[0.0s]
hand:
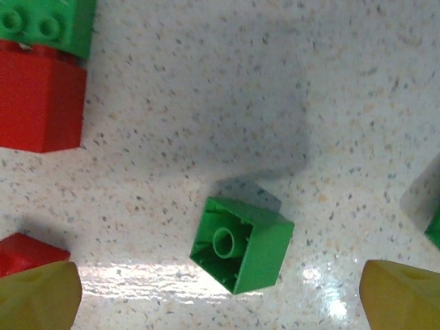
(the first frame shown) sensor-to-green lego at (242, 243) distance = 5.4 inches
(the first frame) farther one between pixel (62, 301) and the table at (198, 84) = the table at (198, 84)
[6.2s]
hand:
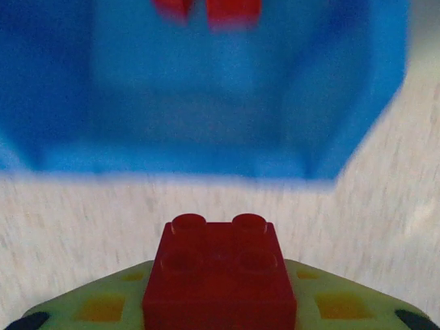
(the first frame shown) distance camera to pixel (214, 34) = 5.8 inches
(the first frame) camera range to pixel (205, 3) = 5.7 inches
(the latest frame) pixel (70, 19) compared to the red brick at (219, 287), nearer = the red brick at (219, 287)
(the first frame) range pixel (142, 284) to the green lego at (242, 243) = 2.5 inches
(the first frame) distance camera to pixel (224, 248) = 5.6 inches
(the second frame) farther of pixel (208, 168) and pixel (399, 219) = pixel (399, 219)
